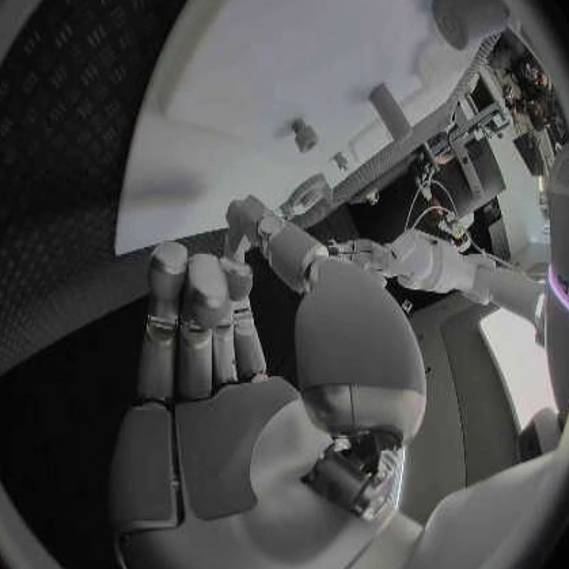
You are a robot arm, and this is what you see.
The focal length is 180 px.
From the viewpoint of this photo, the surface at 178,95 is 41mm away.
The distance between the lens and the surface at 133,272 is 149mm.
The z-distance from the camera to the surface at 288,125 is 92mm.
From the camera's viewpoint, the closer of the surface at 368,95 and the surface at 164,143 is the surface at 164,143.
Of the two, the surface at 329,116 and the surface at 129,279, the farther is the surface at 129,279.
